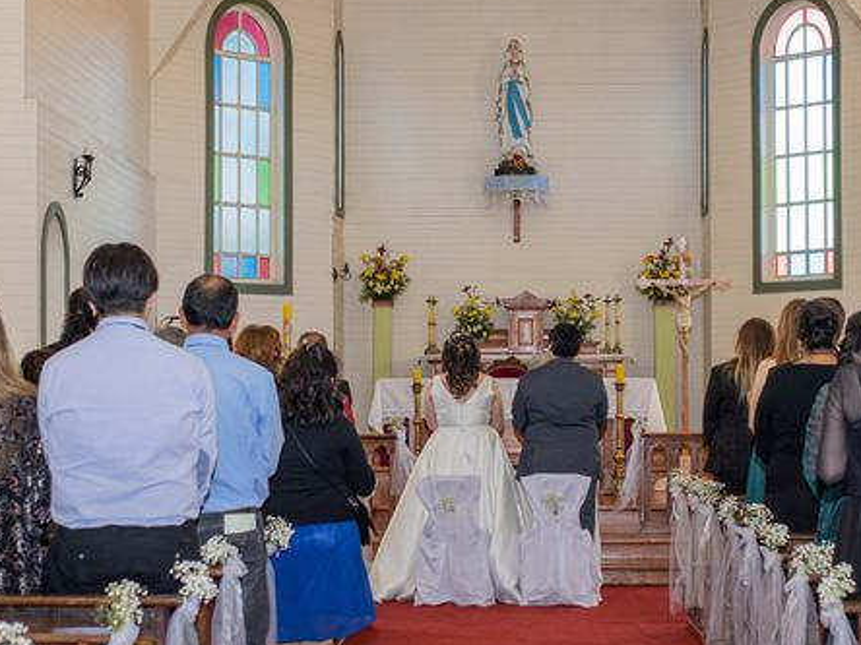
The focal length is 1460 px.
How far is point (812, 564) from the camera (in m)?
4.660
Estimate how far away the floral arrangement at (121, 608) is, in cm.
395.7
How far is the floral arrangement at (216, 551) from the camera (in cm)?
491.4
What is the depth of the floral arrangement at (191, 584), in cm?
433.2
